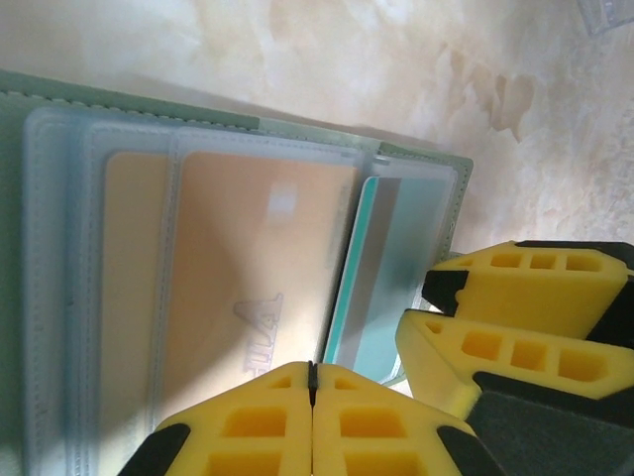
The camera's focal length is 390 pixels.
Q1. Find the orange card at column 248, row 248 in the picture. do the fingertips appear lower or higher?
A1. Lower.

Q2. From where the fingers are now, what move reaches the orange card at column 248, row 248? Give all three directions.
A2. 17 millimeters to the left, then 27 millimeters up, then 19 millimeters forward.

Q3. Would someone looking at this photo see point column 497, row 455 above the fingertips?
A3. No.

